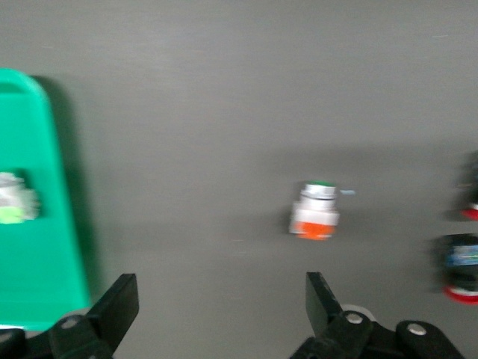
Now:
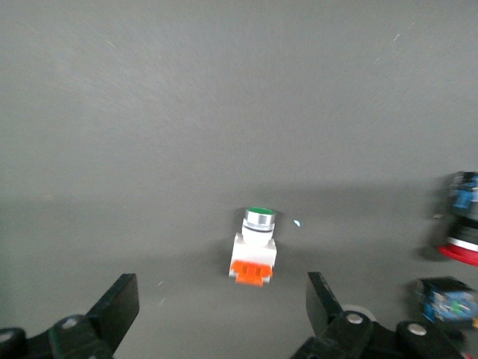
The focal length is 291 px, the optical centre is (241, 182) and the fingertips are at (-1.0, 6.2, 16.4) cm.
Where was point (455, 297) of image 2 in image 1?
[472, 249]
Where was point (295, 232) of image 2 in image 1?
[350, 199]
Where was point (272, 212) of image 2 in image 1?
[334, 184]
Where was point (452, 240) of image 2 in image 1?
[475, 205]
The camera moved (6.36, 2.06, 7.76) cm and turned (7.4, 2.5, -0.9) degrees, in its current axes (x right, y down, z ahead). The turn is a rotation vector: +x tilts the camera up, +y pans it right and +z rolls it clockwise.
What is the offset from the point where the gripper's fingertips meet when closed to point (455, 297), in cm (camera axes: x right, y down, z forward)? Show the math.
Match in image 1: (472, 249)
Lens distortion: small
With the camera's turn undone = (472, 249) rotated by (-7.4, -2.5, 0.9) degrees = (459, 291)
Shift in y = 291 - 297 = -6 px, too small to triangulate
Depth ≈ 24.9 cm
Right of the camera ≈ 18.6 cm
Down from the camera ≈ 9.9 cm
From the fingertips = (right, down, depth) - fingertips = (18.6, 9.9, 24.9) - (-1.0, 6.2, 16.4) = (19.6, 3.7, 8.5) cm
Between the fingers? no
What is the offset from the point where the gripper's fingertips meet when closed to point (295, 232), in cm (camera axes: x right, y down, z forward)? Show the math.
Match in image 1: (350, 199)
Lens distortion: small
With the camera's turn undone = (350, 199) rotated by (-7.4, -2.5, 0.9) degrees = (337, 238)
Shift in x = 337 - 295 = 42 px
Pixels from centre = 337 - 241 = 96 px
Depth = (focal length · move right - pixels from centre · move ahead) / shift = (291 · 6.36 - 96 · 7.76) / 42 = (1850.76 - 744.96) / 42 = 1105.8 / 42 = 26.3 cm
Right of the camera = (x - centre x) · depth / focal length = (295 - 241) · 26.3 / 291 = 4.9 cm
Down from the camera = (y - centre y) · depth / focal length = (232 - 182) · 26.3 / 291 = 4.5 cm
From the fingertips = (right, down, depth) - fingertips = (4.9, 4.5, 26.3) - (-1.0, 6.2, 16.4) = (5.9, -1.7, 9.9) cm
Between the fingers? no
